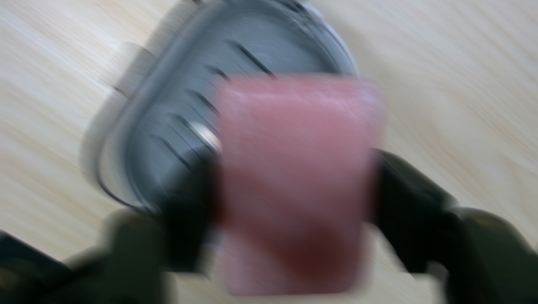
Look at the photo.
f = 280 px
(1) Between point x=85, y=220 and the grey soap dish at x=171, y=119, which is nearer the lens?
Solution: grey soap dish at x=171, y=119
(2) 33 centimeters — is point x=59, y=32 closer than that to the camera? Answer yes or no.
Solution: yes
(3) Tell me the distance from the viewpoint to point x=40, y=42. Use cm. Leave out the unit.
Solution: 16
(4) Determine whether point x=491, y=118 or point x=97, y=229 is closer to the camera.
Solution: point x=491, y=118
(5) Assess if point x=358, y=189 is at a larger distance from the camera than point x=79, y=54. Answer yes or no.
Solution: no
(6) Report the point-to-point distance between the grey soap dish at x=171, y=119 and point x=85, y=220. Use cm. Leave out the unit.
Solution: 11
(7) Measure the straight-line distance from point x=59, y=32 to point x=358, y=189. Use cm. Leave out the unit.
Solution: 19
